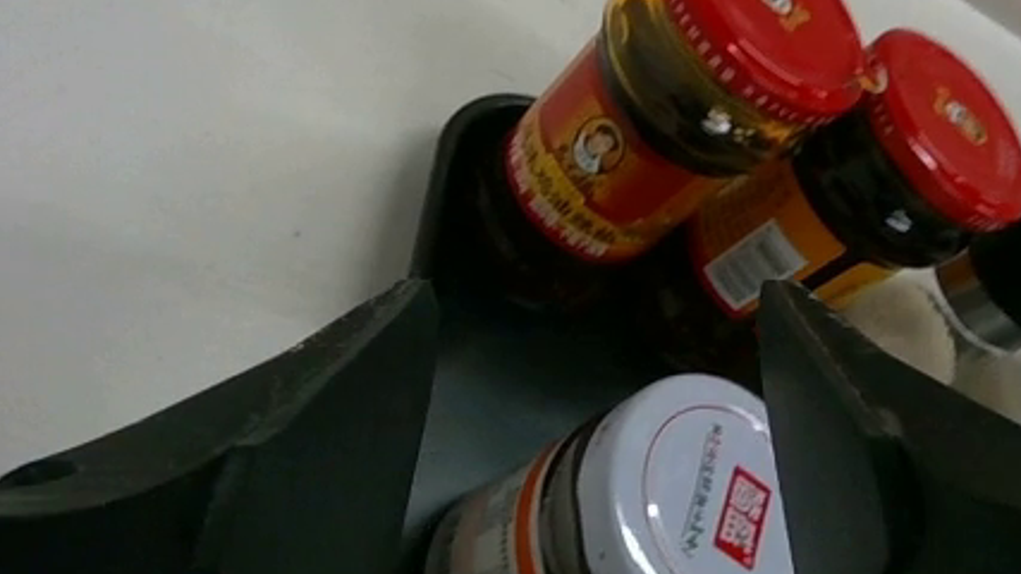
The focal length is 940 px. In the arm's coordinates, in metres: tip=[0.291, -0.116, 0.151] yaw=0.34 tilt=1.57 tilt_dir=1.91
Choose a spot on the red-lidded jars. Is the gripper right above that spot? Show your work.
Red-lidded jars: pixel (701, 77)
Where the gripper would land: (292, 543)
Error right in the image ≈ 0.037 m
Error up in the image ≈ 0.084 m
Image right, in the arm's axes = (cos(yaw), sin(yaw)) = (cos(0.34), sin(0.34)) = (0.943, 0.333)
Image up, in the arm's axes = (-sin(yaw), cos(yaw)) = (-0.333, 0.943)
Move = error right · image right + error up · image up = 0.037 · (0.943, 0.333) + 0.084 · (-0.333, 0.943) = (0.007, 0.092) m
Goal = tip + move = (0.291, -0.116) + (0.007, 0.092) = (0.298, -0.024) m
Distance to move = √(0.007² + 0.092²) = 0.092 m
Lined up (within 0.02 m)? 0.092 ≥ 0.02, so no
